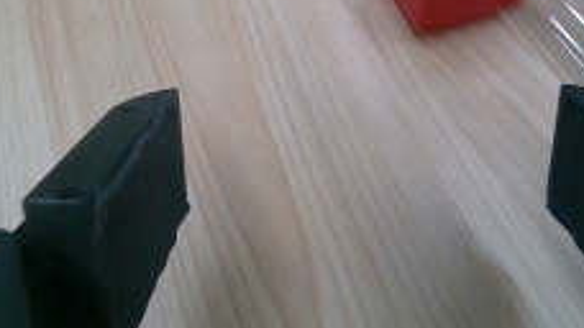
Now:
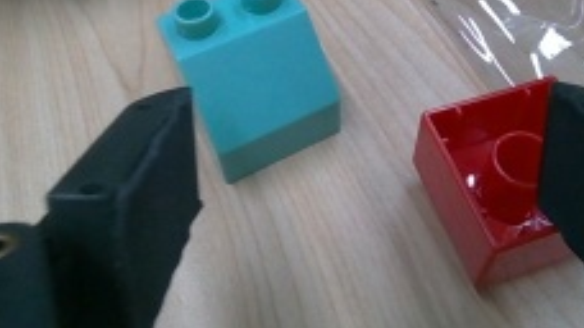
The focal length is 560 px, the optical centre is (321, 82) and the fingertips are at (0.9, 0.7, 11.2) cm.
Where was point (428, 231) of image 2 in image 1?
[387, 8]
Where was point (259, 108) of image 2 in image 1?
out of view
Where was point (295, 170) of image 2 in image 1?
out of view
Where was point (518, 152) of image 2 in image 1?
out of view
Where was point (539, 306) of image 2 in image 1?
[466, 51]
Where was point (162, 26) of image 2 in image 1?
out of view
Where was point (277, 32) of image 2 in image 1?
out of view
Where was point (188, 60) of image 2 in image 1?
out of view
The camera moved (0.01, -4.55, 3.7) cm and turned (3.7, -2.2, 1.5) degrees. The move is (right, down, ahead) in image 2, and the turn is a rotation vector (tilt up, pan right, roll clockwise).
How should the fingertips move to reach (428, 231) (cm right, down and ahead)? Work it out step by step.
Same point in image 1: (387, 8)
Lens distortion: small
Corrected for the turn = (387, 8) rotated by (-3.7, 2.2, -1.5) degrees = (407, 42)
Disparity in y = 42 - 231 = -189 px
Pixels from centre = 42 - 82 = -40 px
Depth = (focal length * move down - pixels from centre * move ahead) / disparity = (560 * (-4.55) - (-40) * 3.7) / (-189) = (-2548 - (-148)) / (-189) = -2400 / (-189) = 12.7 cm
Right of the camera = (x - centre x) * depth / focal length = (428 - 321) * 12.7 / 560 = 2.4 cm
Down from the camera = (y - centre y) * depth / focal length = (231 - 82) * 12.7 / 560 = 3.4 cm
From the fingertips = (right, down, depth) - fingertips = (2.4, 3.4, 12.7) - (0.9, 0.7, 11.2) = (1.5, 2.7, 1.5) cm
Between the fingers? no
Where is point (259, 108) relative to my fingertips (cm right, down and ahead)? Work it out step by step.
Same point in image 1: out of view, so can't triangulate
Estimated depth ~ 12.5 cm
Right of the camera = (x - centre x) * depth / focal length = (259 - 321) * 12.5 / 560 = -1.4 cm
Down from the camera = (y - centre y) * depth / focal length = (108 - 82) * 12.5 / 560 = 0.6 cm
From the fingertips = (right, down, depth) - fingertips = (-1.4, 0.6, 12.5) - (0.9, 0.7, 11.2) = (-2.3, -0.1, 1.3) cm
Between the fingers? maybe
